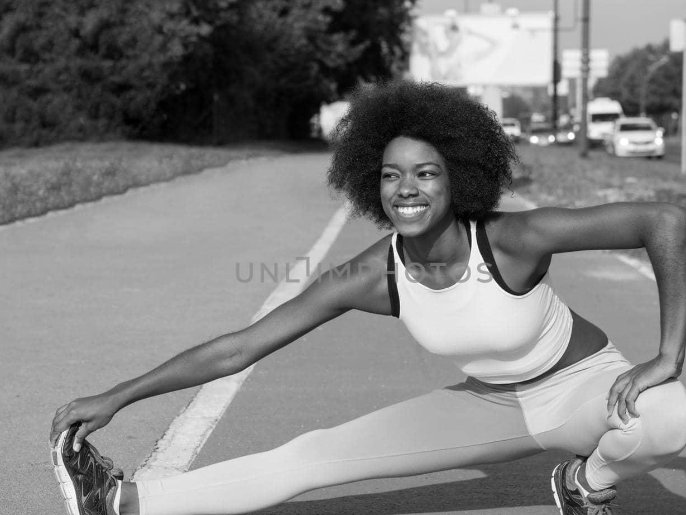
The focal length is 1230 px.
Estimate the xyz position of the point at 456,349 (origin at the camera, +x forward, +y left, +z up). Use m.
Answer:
(3.99, -0.37, -0.30)

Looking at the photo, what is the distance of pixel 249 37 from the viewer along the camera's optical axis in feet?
124

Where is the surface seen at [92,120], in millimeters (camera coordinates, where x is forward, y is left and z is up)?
(32364, 6562, 3588)

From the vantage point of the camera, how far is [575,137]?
70.7m

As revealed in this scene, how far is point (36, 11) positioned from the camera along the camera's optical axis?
102 feet

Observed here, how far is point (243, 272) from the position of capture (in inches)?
431

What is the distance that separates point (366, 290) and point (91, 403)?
98cm

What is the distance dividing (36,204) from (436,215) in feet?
40.5

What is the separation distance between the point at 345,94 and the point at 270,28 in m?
34.2

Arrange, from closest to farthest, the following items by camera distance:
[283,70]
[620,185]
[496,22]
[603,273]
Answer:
[603,273] < [620,185] < [283,70] < [496,22]

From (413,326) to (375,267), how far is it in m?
0.24

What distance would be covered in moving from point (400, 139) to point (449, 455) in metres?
1.10

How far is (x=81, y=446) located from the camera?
4.01m

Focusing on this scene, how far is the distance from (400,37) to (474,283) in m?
47.2

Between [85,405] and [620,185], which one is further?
[620,185]

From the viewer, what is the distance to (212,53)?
34.7 metres

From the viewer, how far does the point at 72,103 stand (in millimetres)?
31953

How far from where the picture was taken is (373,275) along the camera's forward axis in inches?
163

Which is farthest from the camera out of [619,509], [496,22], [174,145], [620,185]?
[496,22]

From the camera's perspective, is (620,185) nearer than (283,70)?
Yes

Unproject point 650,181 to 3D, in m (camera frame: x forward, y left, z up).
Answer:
(22.98, -5.76, 1.43)

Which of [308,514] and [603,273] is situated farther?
[603,273]

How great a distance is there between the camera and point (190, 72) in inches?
1345
